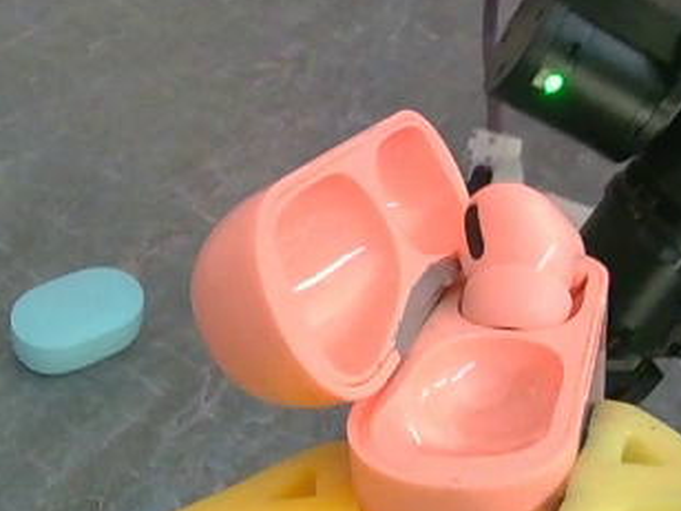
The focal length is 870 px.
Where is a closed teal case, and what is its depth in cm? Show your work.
Pixel: (76, 319)
Endpoints: (64, 277), (92, 363)
Apparent span = sqrt((92 - 64)^2 + (363 - 277)^2) = 90 px
Real span ≈ 4.3 cm
Distance = focal length * real span / apparent span = 870 * 4.3 / 90 = 41.6 cm
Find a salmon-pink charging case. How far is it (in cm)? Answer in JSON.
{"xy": [452, 467], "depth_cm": 7.3}
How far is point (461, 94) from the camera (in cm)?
66.6
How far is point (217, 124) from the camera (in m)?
0.562
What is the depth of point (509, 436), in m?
0.081
